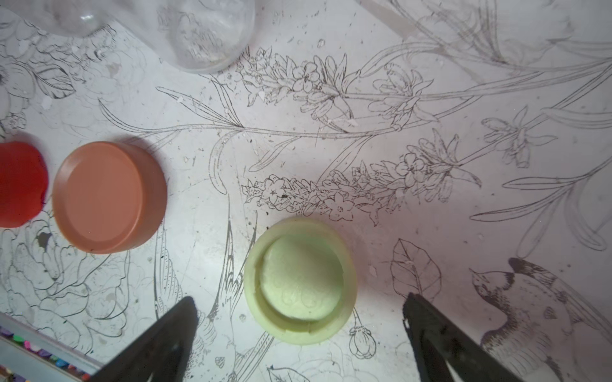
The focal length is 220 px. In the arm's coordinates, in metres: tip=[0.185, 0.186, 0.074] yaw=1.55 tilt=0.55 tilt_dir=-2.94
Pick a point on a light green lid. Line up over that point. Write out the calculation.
Light green lid: pixel (299, 280)
Going straight down, the gripper lands at: (313, 269)
Error right in the image ≈ -0.010 m
Error up in the image ≈ -0.008 m
Image right, in the arm's axes = (cos(yaw), sin(yaw)) = (cos(1.55), sin(1.55)) = (0.021, 1.000)
Image up, in the arm's axes = (-sin(yaw), cos(yaw)) = (-1.000, 0.021)
Move = error right × image right + error up × image up = -0.010 × (0.021, 1.000) + (-0.008) × (-1.000, 0.021) = (0.008, -0.010) m
Goal = tip + move = (0.185, 0.186) + (0.008, -0.010) = (0.193, 0.176) m
Length of the move = √(0.008² + (-0.010)²) = 0.013 m
Lined up already (within 0.02 m)? 0.013 < 0.02, so yes
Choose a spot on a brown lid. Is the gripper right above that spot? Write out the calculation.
Brown lid: pixel (108, 196)
Going straight down, the gripper lands at: (313, 269)
Error right in the image ≈ -0.156 m
Error up in the image ≈ 0.048 m
Image right, in the arm's axes = (cos(yaw), sin(yaw)) = (cos(1.55), sin(1.55)) = (0.021, 1.000)
Image up, in the arm's axes = (-sin(yaw), cos(yaw)) = (-1.000, 0.021)
Move = error right × image right + error up × image up = -0.156 × (0.021, 1.000) + 0.048 × (-1.000, 0.021) = (-0.051, -0.155) m
Goal = tip + move = (0.185, 0.186) + (-0.051, -0.155) = (0.134, 0.031) m
Length of the move = √((-0.051)² + (-0.155)²) = 0.163 m
Lined up (within 0.02 m)? 0.163 ≥ 0.02, so no
